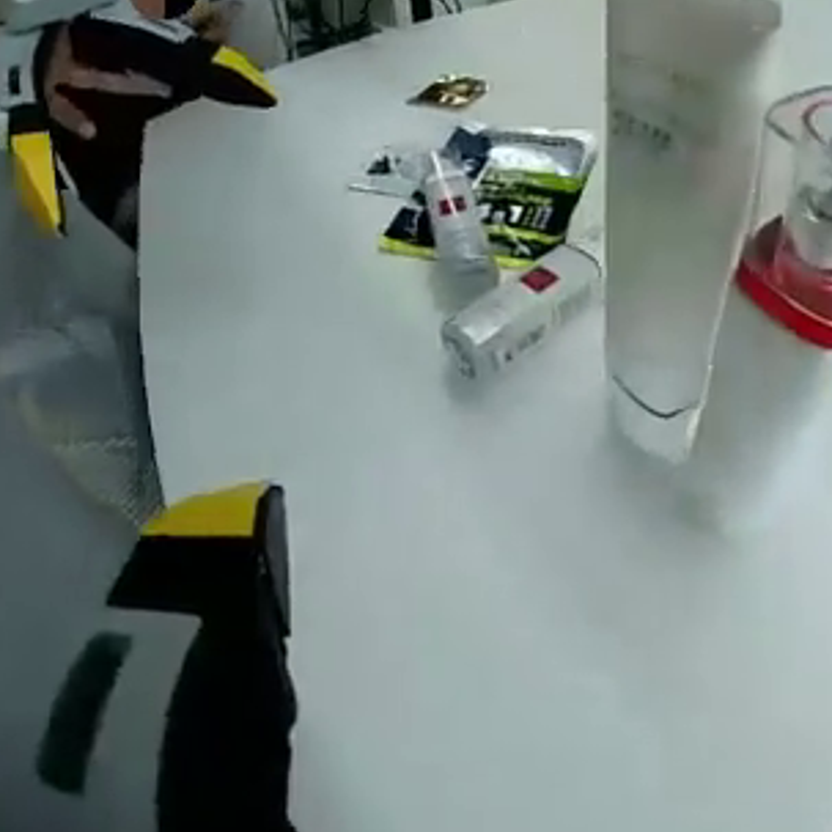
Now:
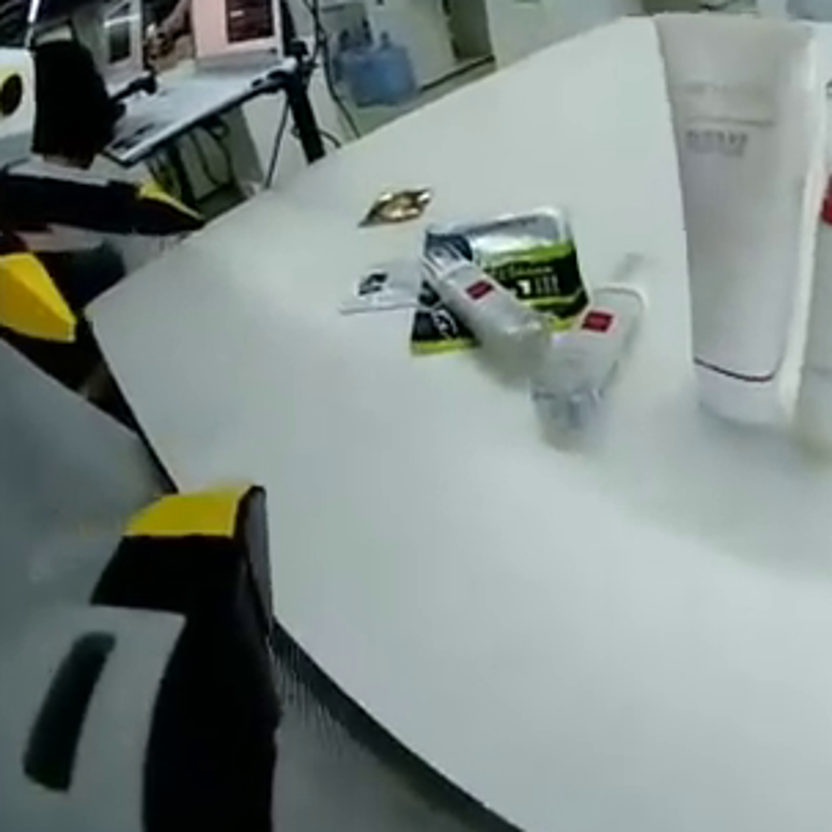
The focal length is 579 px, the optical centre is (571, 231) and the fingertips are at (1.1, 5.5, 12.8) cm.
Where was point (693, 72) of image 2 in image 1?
[626, 42]
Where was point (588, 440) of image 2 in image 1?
[487, 410]
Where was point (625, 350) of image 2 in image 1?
[560, 318]
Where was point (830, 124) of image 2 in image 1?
[768, 163]
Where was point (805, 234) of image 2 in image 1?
[725, 280]
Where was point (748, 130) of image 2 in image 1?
[674, 130]
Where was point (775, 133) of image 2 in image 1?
[710, 145]
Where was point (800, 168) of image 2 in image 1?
[732, 198]
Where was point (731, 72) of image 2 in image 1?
[670, 56]
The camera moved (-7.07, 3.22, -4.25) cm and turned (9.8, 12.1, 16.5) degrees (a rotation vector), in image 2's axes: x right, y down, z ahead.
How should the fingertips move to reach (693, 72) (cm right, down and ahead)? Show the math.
Same point in image 1: (626, 42)
Lens distortion: small
Without the rotation = (626, 42) rotated by (-9.8, -12.1, -16.5) degrees = (464, 154)
Parallax in x = 464 - 693 = -229 px
Pixels from centre = 464 - 571 = -107 px
Depth = (focal length · move right - pixels from centre · move ahead) / parallax = (579 · (-7.07) - (-107) · (-4.25)) / (-229) = (-4093.53 - 454.75) / (-229) = -4548.28 / (-229) = 19.9 cm
Right of the camera ≈ 4.3 cm
Down from the camera ≈ -5.7 cm
From the fingertips = (right, down, depth) - fingertips = (4.3, -5.7, 19.9) - (1.1, 5.5, 12.8) = (3.2, -11.2, 7.1) cm
Between the fingers? no
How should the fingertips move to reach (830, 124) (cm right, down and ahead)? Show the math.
Same point in image 1: (768, 163)
Lens distortion: too large to triangulate
Depth by eye ≈ 18.2 cm
Right of the camera ≈ 8.9 cm
Down from the camera ≈ -3.7 cm
From the fingertips = (right, down, depth) - fingertips = (8.9, -3.7, 18.2) - (1.1, 5.5, 12.8) = (7.8, -9.2, 5.4) cm
Between the fingers? no
